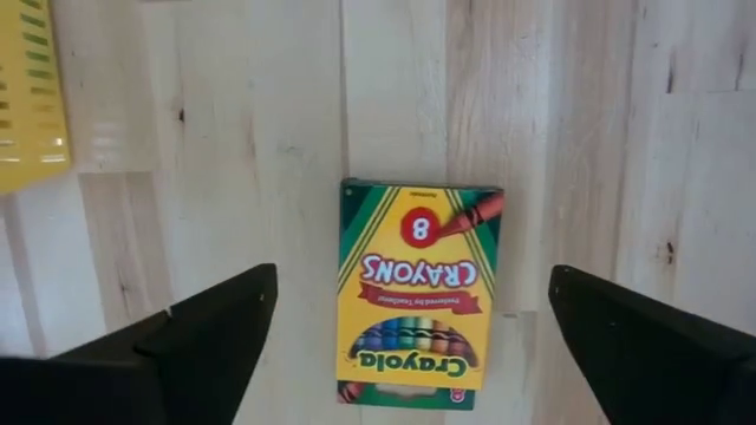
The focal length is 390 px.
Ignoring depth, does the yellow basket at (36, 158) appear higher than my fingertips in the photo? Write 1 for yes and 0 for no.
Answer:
1.
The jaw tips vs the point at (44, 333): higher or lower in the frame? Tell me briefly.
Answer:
In the frame, the jaw tips appear higher than the point at (44, 333).
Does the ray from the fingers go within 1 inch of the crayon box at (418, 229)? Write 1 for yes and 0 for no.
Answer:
1
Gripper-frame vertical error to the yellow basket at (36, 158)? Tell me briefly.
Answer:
Go 0.9 inches up.
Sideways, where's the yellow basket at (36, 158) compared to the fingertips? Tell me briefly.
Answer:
Should be 6.1 inches left.
